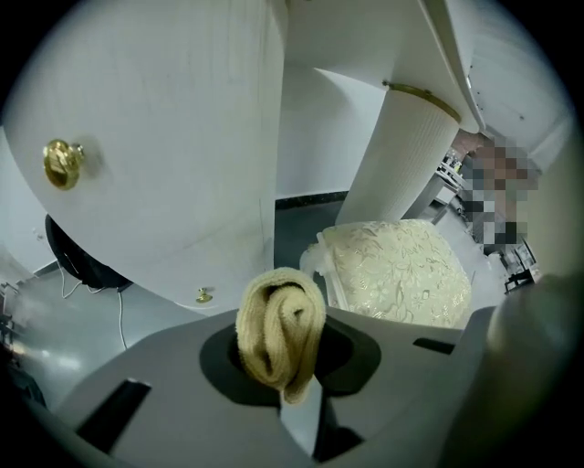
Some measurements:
How much distance separates the camera from the spot at pixel (296, 181)? 72.8 cm.
Along the viewing direction, how far away is the spot at pixel (286, 360)? 6.3 cm.
Which is the more distant of the spot at pixel (290, 190) and the spot at pixel (174, 155)? The spot at pixel (290, 190).
Camera distance of the cloth @ (281, 331)? 6.8 cm.
From this vantage point, how far off is the spot at pixel (336, 235)? 22.5 cm.
Depth of the spot at pixel (264, 195) from the viewer? 17.0 cm.
Judging from the image, how far is the cloth @ (281, 331) from the spot at pixel (286, 360)? 1.9 cm.
I want to know how far the spot at pixel (324, 220) is from the camera. 82.6 cm.
